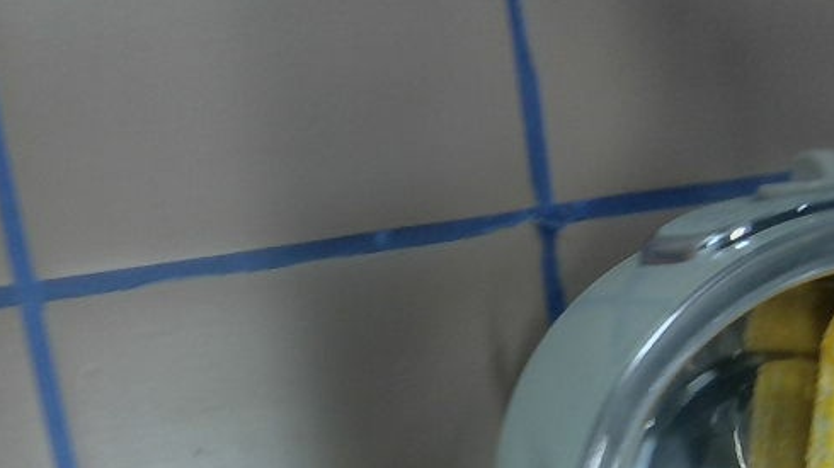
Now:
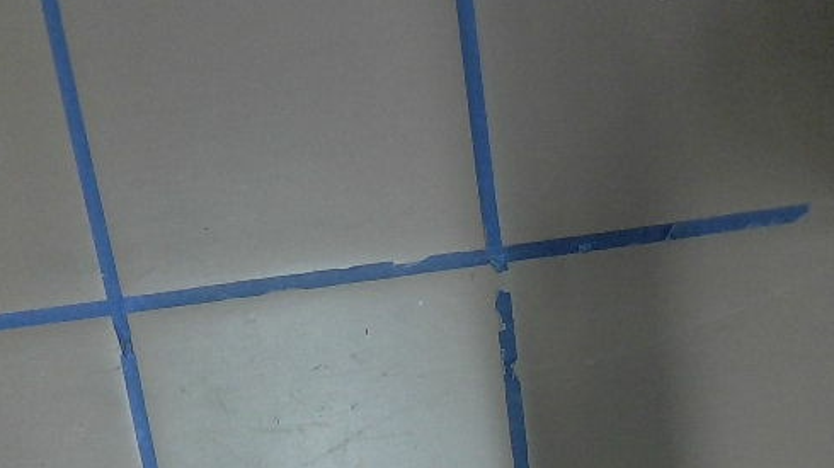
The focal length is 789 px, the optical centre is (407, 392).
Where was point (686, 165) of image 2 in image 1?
out of view
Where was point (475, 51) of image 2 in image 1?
out of view
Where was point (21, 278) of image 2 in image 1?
out of view
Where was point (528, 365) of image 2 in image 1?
out of view
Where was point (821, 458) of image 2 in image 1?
out of view
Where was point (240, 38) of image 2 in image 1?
out of view
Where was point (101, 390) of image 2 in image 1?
out of view
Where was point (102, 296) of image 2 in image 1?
out of view
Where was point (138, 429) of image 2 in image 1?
out of view
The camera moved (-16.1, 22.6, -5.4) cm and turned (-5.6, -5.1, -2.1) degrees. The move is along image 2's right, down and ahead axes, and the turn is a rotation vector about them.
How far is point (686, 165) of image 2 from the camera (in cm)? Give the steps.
In image 1: out of view, so can't triangulate
Depth ≈ 45.9 cm
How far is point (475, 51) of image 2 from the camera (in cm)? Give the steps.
In image 1: out of view, so can't triangulate
Depth ≈ 45.2 cm
